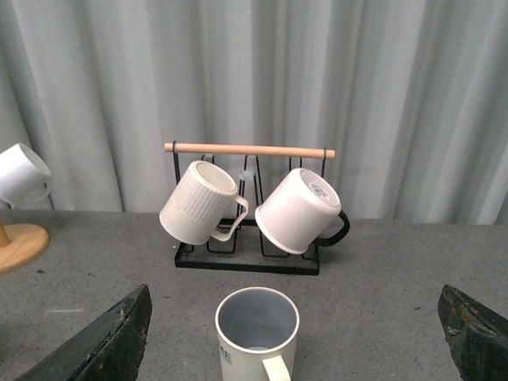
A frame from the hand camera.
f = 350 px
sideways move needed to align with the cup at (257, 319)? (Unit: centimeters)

1.1 cm to the left

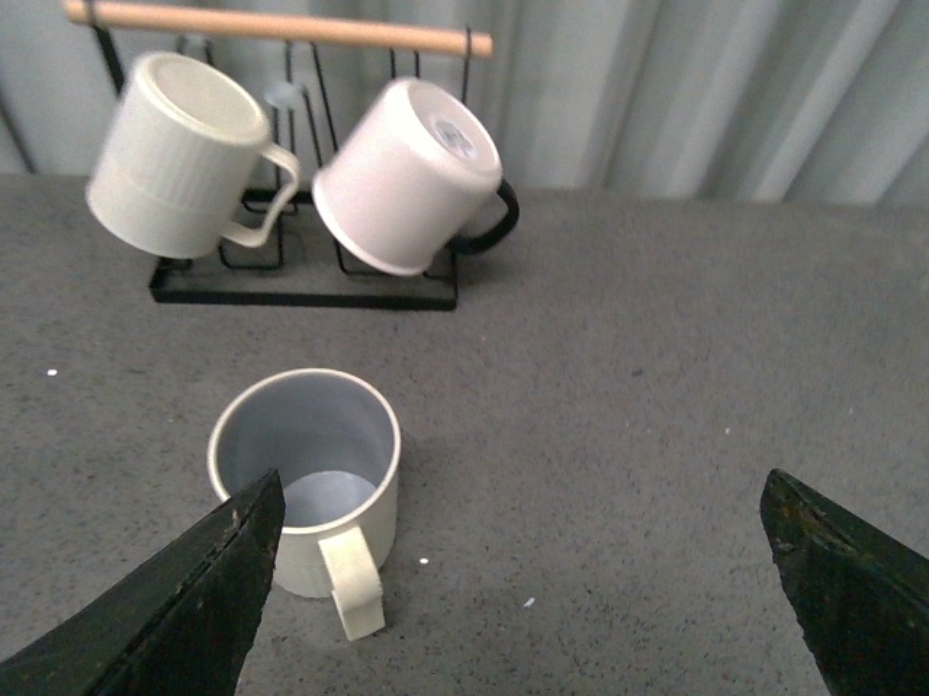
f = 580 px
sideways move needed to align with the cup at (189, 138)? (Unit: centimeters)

15.9 cm to the left

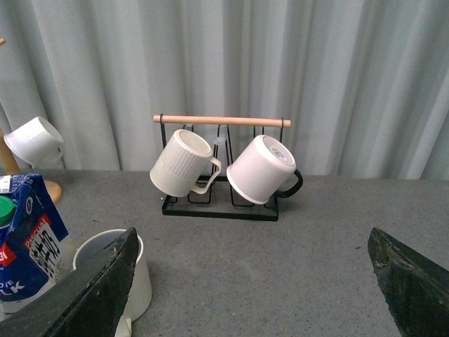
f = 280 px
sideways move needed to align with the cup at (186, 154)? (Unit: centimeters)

7.2 cm to the left

